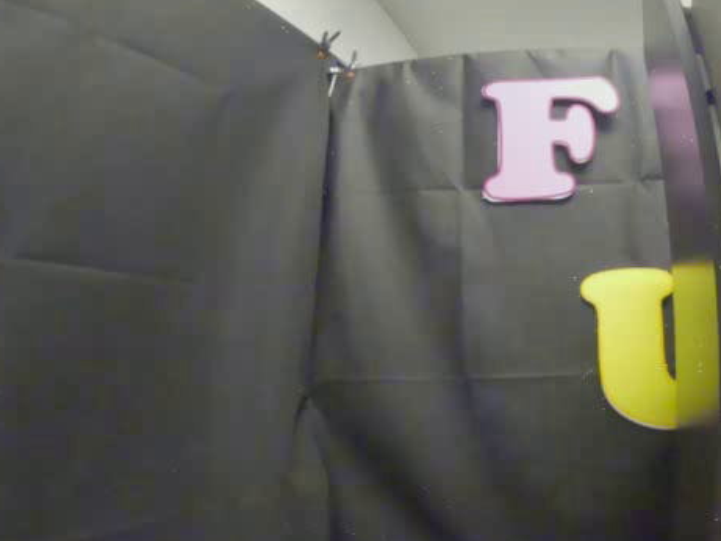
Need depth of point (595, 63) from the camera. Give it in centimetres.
94.9
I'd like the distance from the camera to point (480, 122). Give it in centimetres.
100.7
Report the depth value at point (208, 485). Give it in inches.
27.5
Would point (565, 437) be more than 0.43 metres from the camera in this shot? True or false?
true
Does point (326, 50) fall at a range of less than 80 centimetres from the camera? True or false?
false
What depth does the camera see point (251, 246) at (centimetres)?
89.6
